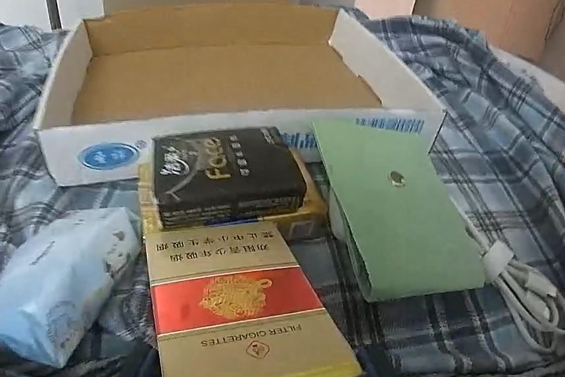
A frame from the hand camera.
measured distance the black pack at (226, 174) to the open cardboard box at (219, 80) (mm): 162
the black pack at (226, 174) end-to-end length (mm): 65
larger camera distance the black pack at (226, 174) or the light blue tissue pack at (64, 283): black pack
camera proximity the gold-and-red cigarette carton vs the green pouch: gold-and-red cigarette carton
